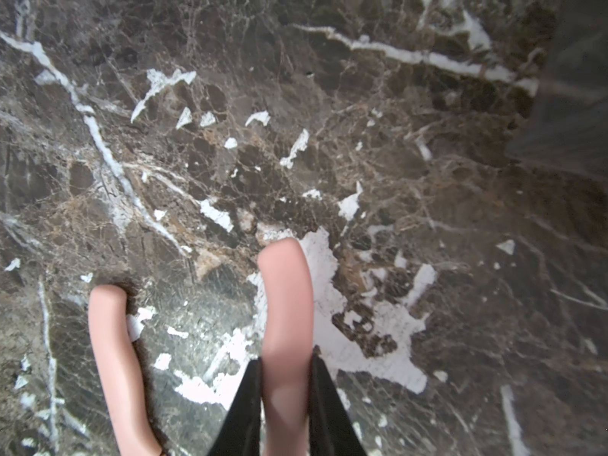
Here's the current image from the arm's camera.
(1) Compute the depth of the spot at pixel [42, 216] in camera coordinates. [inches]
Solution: 5.2
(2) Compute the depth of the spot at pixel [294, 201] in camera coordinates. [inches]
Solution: 5.0
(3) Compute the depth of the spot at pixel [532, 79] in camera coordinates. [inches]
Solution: 5.0
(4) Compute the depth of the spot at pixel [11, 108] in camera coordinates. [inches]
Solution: 5.3
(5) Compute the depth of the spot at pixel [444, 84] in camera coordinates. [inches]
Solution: 5.0
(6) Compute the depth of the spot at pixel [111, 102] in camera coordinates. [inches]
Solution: 5.2
